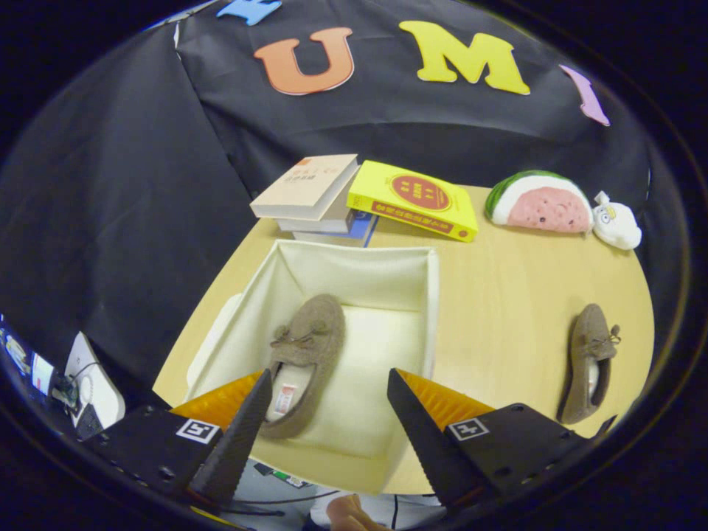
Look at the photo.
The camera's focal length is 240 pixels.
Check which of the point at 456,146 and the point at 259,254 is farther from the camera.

The point at 456,146

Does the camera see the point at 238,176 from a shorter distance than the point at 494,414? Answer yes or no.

No

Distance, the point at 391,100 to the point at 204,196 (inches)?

30.2 inches

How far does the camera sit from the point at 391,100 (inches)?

21.3 inches

